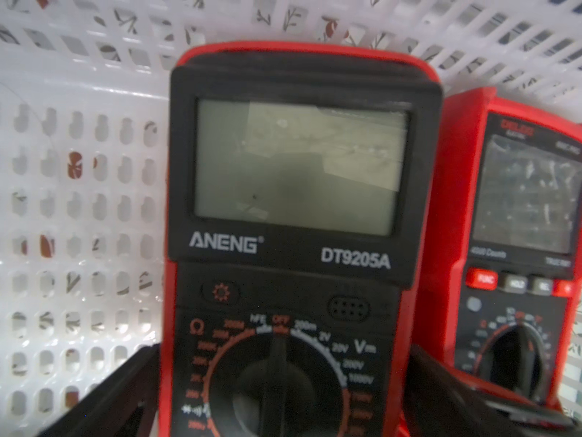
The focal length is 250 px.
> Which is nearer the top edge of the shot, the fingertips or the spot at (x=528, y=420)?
The fingertips.
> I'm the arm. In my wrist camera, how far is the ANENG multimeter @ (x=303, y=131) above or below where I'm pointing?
Up 7.7 cm.
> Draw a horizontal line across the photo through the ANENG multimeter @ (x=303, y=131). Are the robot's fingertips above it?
No.
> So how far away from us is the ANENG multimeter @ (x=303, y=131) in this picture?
6.9 cm.
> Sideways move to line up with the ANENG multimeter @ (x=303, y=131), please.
Right 0.8 cm.
